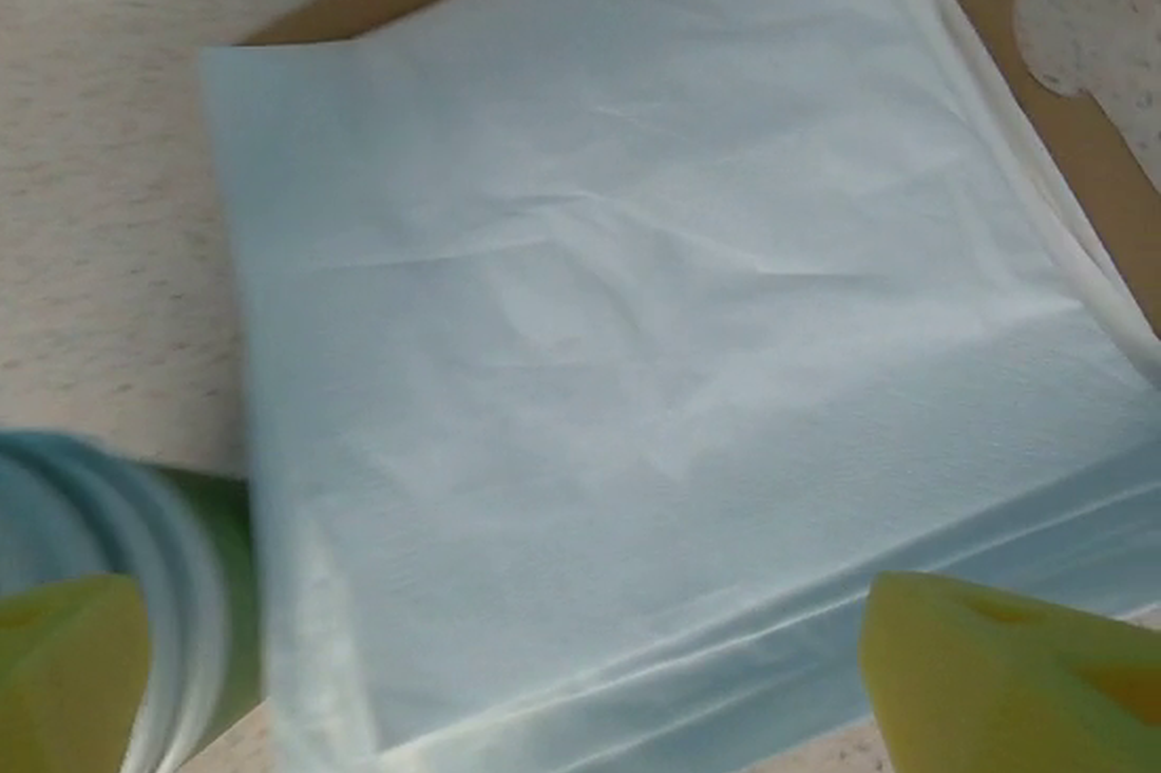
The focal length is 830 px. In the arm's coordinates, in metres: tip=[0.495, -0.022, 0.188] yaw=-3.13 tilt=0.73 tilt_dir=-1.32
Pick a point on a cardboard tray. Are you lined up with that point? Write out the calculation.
Cardboard tray: pixel (1088, 151)
Where the gripper would land if lowered vertically: (599, 560)
Gap right in the picture: about 0.128 m
Gap up in the picture: about 0.099 m
Picture right, in the arm's axes = (cos(yaw), sin(yaw)) = (cos(-3.13), sin(-3.13)) = (-1.000, -0.012)
Picture up, in the arm's axes = (-sin(yaw), cos(yaw)) = (0.012, -1.000)
Move = gap right * picture right + gap up * picture up = 0.128 * (-1.000, -0.012) + 0.099 * (0.012, -1.000) = (-0.127, -0.101) m
New position = tip + move = (0.495, -0.022) + (-0.127, -0.101) = (0.368, -0.123) m
Length of the move = sqrt((-0.127)^2 + (-0.101)^2) = 0.162 m
Lined up (within 0.02 m)? 0.162 >= 0.02, so no
